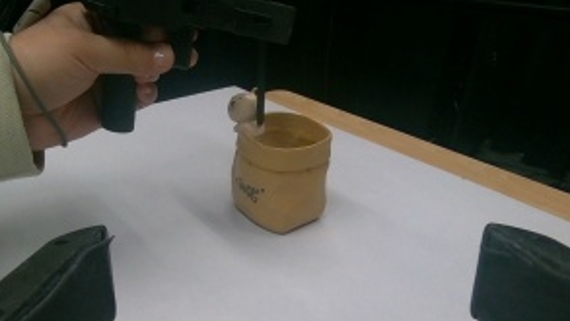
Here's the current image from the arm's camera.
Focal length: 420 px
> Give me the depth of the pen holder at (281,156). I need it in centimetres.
Roughly 30.8 centimetres from the viewpoint.
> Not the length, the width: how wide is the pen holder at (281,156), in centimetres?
Roughly 7.7 centimetres.
